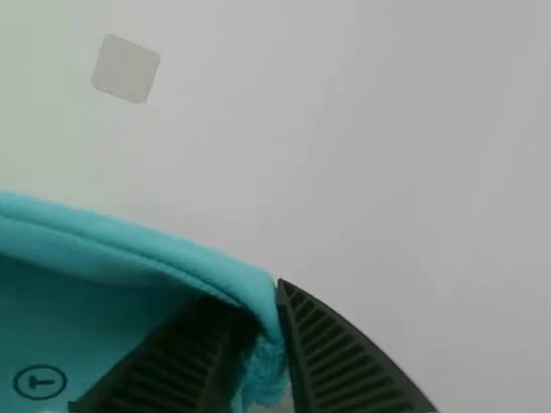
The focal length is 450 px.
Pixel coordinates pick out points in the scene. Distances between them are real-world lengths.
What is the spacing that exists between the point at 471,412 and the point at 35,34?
728 millimetres

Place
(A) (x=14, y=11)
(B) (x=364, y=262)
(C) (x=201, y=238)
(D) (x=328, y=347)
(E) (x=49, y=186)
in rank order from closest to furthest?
1. (D) (x=328, y=347)
2. (A) (x=14, y=11)
3. (E) (x=49, y=186)
4. (C) (x=201, y=238)
5. (B) (x=364, y=262)

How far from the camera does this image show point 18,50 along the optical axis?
1.561 ft

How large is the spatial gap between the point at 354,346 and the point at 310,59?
50.0cm

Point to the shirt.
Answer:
(87, 296)

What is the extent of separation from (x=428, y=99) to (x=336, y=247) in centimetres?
23.6

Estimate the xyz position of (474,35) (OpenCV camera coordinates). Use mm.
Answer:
(265, -228, 593)

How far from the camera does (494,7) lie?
1.932 ft

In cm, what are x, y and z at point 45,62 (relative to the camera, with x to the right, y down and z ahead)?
(-23.9, -15.0, 48.7)

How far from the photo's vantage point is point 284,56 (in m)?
0.545

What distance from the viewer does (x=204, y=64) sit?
20.89 inches

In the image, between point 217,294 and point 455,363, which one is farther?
point 455,363

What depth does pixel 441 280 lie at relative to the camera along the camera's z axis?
68.8cm

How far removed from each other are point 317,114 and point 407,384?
50.6 centimetres

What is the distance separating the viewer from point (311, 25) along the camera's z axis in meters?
0.543

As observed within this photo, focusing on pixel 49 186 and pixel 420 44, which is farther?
pixel 420 44

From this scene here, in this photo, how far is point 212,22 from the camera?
0.522 meters

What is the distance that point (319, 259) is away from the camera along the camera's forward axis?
0.623 m
